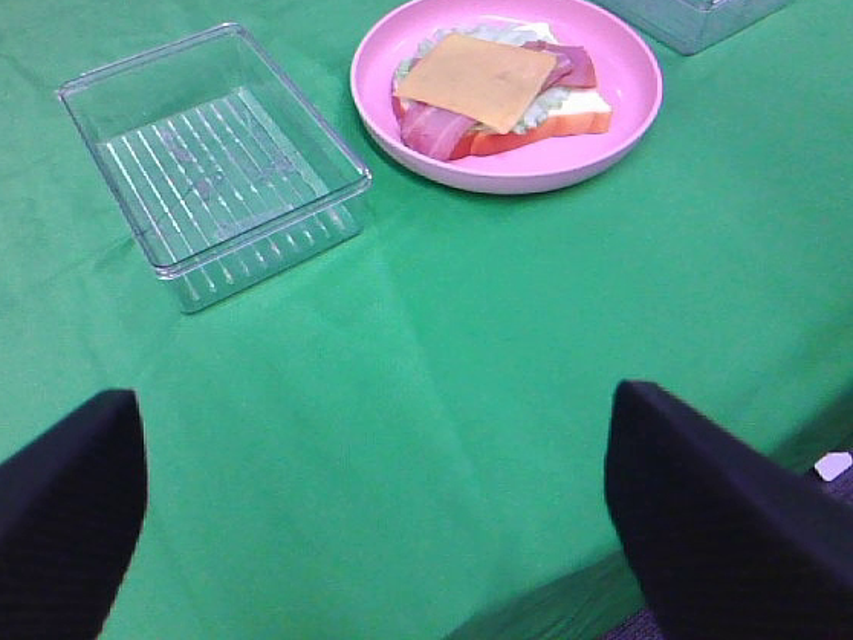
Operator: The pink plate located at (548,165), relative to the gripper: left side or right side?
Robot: right
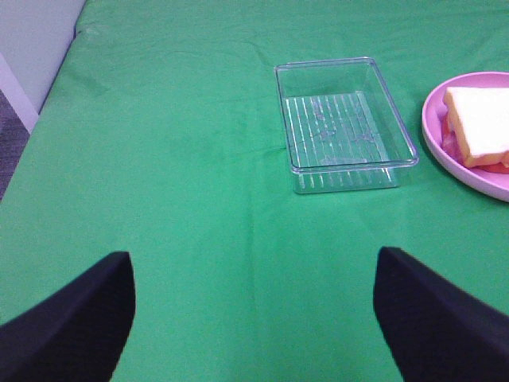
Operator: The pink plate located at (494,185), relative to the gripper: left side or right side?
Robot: right
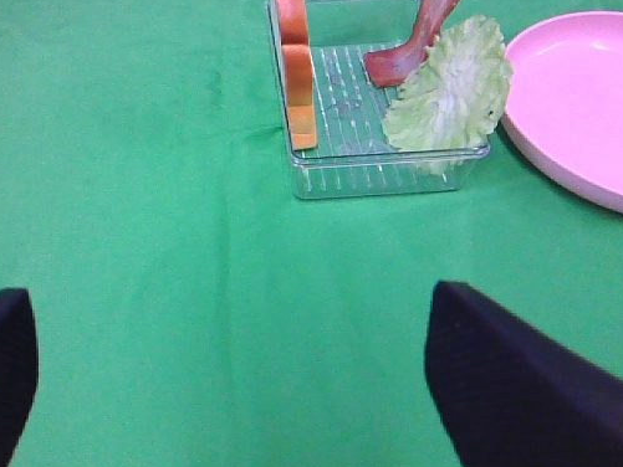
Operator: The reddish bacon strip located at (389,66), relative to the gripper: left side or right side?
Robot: right
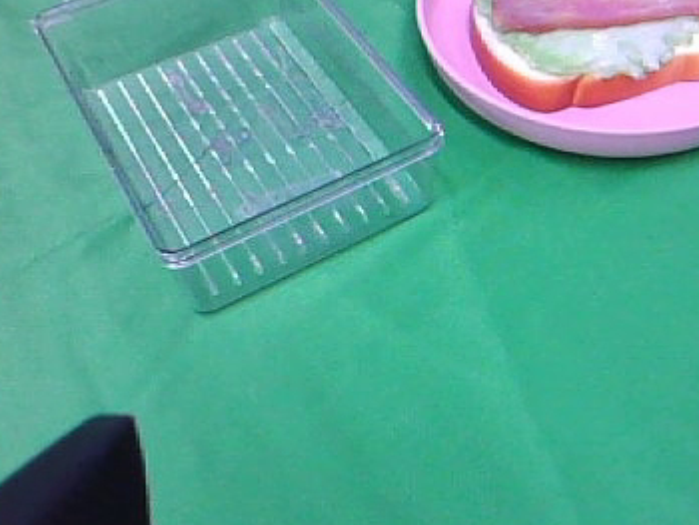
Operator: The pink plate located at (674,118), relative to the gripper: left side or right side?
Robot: right
